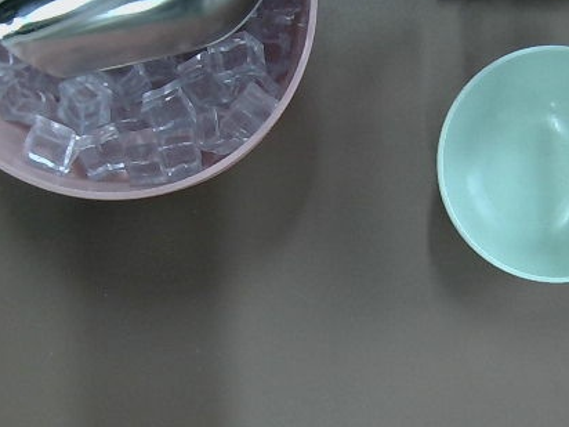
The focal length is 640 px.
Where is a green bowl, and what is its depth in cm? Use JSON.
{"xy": [554, 158], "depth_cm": 41.2}
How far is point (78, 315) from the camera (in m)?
0.399
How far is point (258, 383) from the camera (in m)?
0.404
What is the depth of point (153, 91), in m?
0.350
